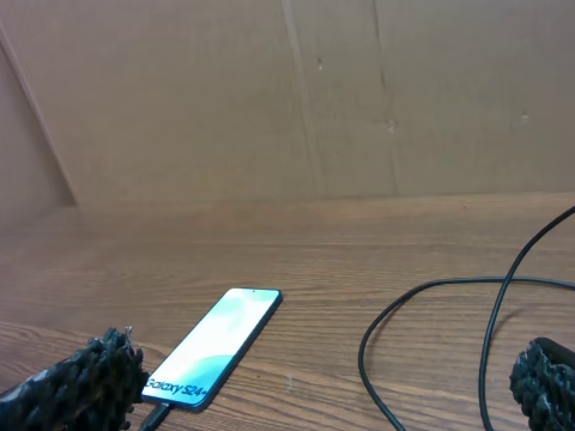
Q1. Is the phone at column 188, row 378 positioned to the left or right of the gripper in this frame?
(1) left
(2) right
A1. (1)

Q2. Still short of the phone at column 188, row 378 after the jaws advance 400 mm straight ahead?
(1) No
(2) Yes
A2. (1)

